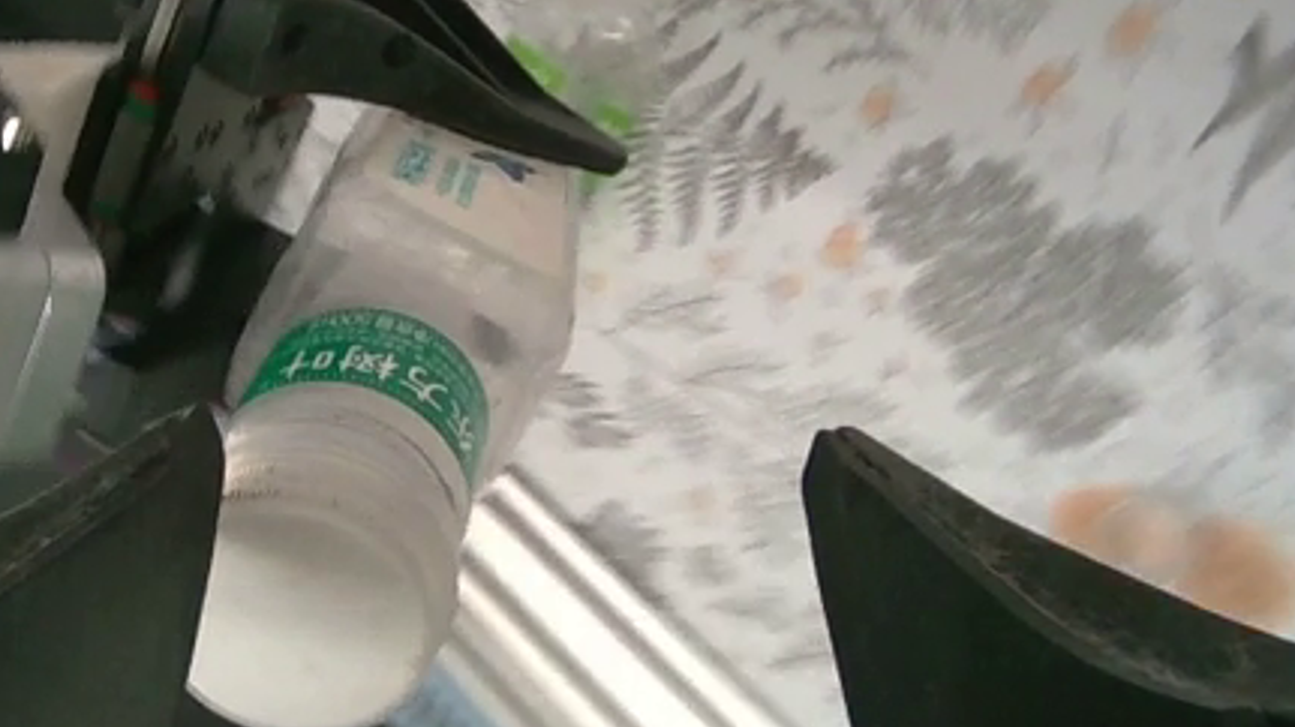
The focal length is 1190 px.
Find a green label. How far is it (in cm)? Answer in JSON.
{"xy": [377, 349], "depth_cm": 18.5}
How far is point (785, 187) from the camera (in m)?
0.495
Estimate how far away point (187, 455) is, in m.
0.134
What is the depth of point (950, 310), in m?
0.456
